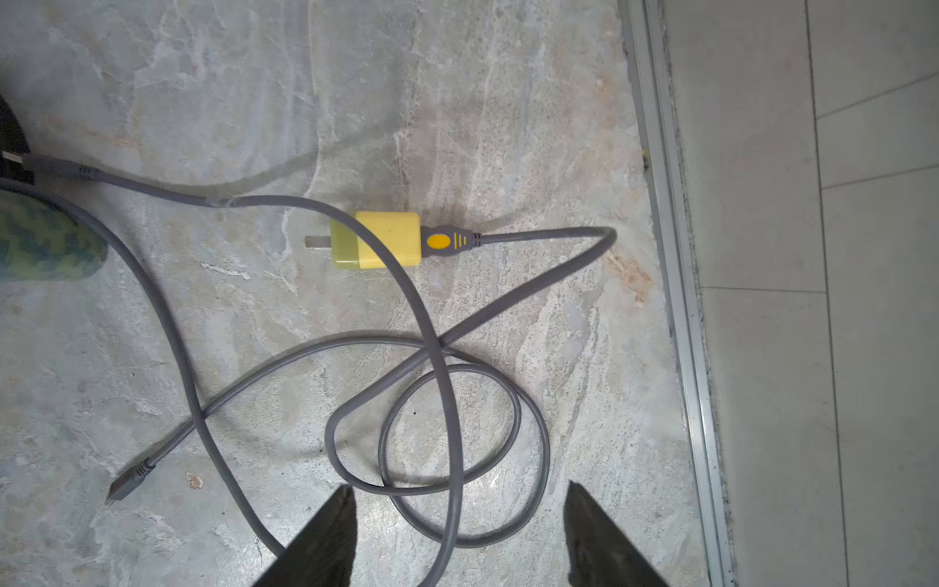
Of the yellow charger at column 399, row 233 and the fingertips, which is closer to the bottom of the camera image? the fingertips
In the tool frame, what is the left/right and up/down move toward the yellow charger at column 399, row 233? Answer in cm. left 3.1; up 4.4
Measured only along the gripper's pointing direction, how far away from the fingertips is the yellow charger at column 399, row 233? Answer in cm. 11.0
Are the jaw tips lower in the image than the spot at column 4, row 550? no
